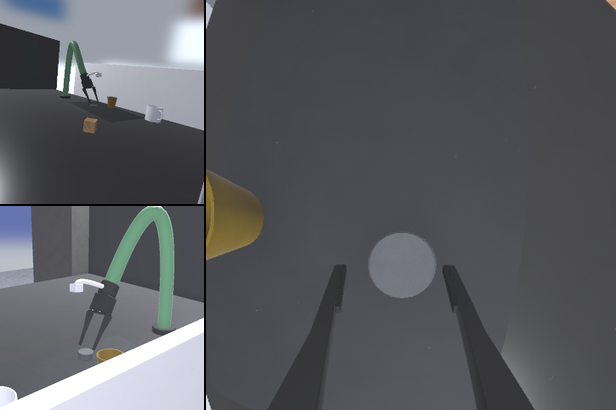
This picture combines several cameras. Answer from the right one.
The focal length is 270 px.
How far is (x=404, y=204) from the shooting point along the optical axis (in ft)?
0.682

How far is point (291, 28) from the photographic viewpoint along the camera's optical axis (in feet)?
0.735

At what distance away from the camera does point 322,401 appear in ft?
0.295

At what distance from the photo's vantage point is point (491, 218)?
20.5cm

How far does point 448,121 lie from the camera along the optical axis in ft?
0.695

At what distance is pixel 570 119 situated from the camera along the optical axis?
0.209 meters

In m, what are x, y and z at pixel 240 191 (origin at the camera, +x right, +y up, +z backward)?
(-0.129, 0.010, -0.180)

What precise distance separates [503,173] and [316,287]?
174mm

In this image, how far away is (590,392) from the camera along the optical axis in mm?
190

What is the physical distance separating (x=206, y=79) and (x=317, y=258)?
24.0 cm

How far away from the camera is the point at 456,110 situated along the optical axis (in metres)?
0.212

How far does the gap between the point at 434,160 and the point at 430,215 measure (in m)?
0.042

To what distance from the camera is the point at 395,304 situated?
203 millimetres

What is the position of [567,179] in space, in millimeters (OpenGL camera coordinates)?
(133, 20, -206)

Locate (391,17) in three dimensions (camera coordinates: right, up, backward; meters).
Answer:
(-0.014, 0.179, -0.221)
